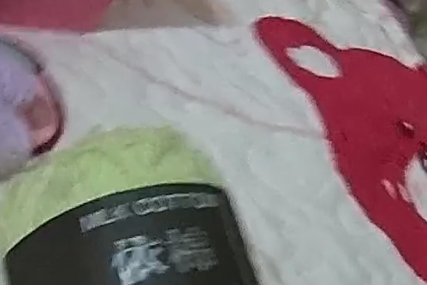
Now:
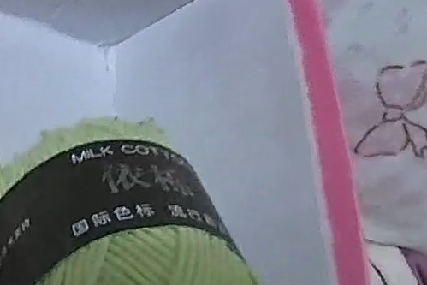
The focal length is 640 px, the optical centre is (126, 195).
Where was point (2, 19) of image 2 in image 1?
out of view
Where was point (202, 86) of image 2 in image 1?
out of view
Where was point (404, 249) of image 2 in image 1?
out of view
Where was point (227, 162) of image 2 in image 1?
out of view
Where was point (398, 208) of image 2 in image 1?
out of view
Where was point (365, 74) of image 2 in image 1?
out of view
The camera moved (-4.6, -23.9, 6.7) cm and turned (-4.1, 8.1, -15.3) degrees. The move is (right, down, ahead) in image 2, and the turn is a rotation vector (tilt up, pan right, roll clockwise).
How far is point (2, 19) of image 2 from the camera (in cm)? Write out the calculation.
In image 1: out of view, so can't triangulate
Depth: about 25.8 cm
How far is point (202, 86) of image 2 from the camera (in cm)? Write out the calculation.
In image 1: out of view, so can't triangulate
Depth: about 25.2 cm
